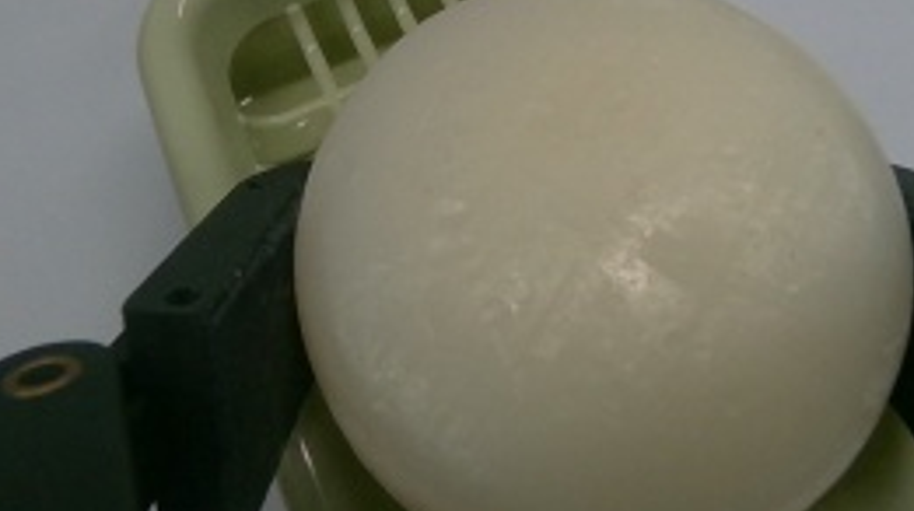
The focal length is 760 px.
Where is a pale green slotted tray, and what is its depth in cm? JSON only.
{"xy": [288, 1], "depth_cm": 12.9}
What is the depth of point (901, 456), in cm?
8.4
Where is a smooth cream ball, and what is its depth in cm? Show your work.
Location: (604, 243)
Endpoints: (299, 274), (908, 274)
Span in the image = 908 - 299 = 609 px
Actual span ≈ 5.9 cm
Depth = focal length · actual span / span in the image = 760 · 5.9 / 609 = 7.4 cm
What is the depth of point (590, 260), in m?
0.067
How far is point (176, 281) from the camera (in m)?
0.069
